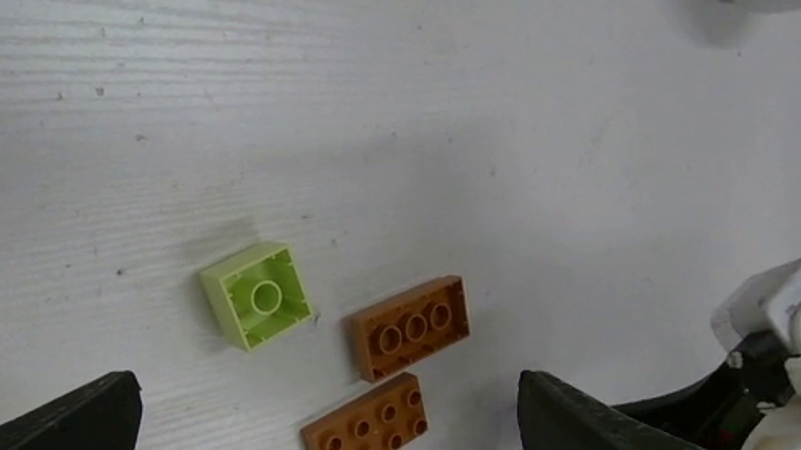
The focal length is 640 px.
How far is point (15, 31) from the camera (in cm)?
20.0
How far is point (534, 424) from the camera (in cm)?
13.7
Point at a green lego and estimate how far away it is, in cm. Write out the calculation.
Location: (255, 294)
Opposite edges: (215, 315), (298, 276)
Apparent size = √((298 - 215)² + (315 - 276)²) = 92 px
Actual size ≈ 3.5 cm
Distance from the camera = focal length × actual size / apparent size = 640 × 3.5 / 92 = 24.3 cm
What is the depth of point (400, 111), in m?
0.292
